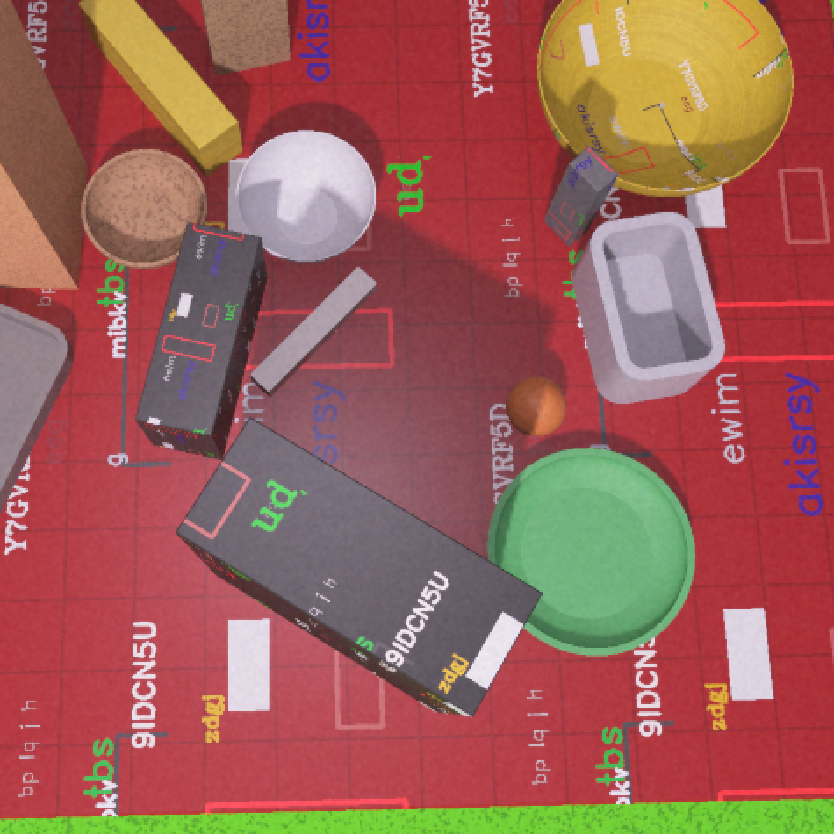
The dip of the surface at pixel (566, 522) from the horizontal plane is 0°.
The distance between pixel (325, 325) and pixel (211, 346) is 100 millimetres.
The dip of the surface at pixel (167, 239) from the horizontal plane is 1°.
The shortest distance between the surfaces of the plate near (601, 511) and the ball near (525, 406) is 13 millimetres.
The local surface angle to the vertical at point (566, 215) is 0°.
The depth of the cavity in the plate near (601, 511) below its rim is 14 millimetres.
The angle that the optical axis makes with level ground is 76°.
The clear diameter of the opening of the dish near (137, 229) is 80 millimetres.
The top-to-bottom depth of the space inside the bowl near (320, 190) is 36 millimetres.
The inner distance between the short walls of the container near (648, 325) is 93 millimetres.
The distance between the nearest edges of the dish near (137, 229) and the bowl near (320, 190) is 22 millimetres.
